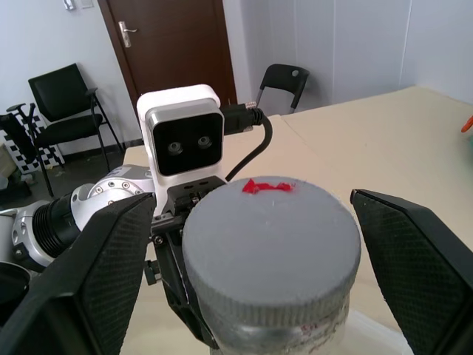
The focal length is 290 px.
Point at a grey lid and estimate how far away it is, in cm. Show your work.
Position in the image: (271, 257)
Endpoints: (183, 251), (360, 251)
Apparent size = 360 - 183 = 177 px
Real size ≈ 4.6 cm
Depth = focal length × real size / apparent size = 290 × 4.6 / 177 = 7.5 cm
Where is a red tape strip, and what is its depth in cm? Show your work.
Position in the image: (252, 188)
Endpoints: (245, 186), (290, 190)
Apparent size = √((290 - 245)² + (190 - 186)²) = 45 px
Real size ≈ 1.4 cm
Depth = focal length × real size / apparent size = 290 × 1.4 / 45 = 9.0 cm
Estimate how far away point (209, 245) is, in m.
0.076
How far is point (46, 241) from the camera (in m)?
0.248
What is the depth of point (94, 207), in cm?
24.9
